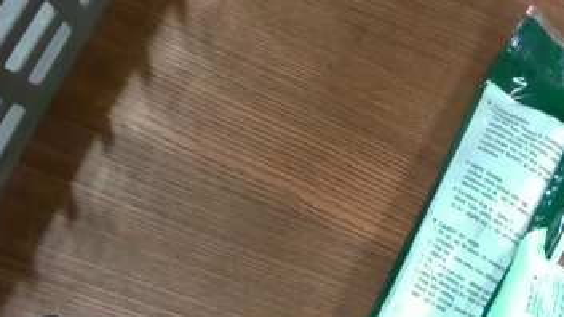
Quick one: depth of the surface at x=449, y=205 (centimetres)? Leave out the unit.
24.6

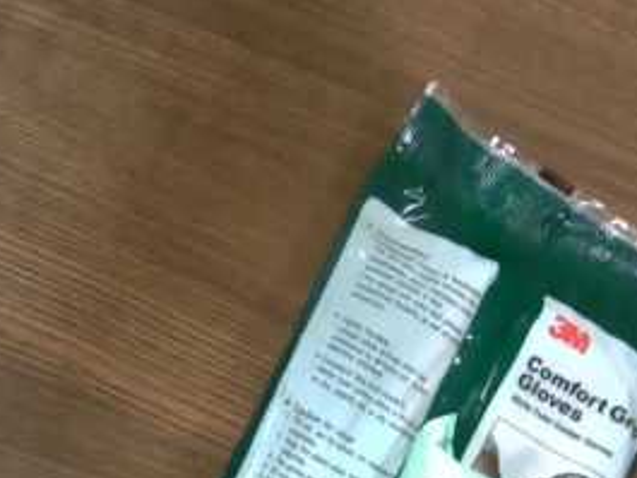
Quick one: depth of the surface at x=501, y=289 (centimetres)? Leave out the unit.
28.9

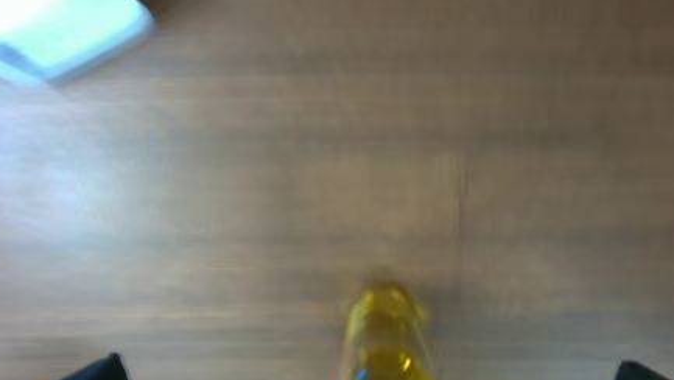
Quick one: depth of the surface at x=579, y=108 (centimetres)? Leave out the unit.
28.1

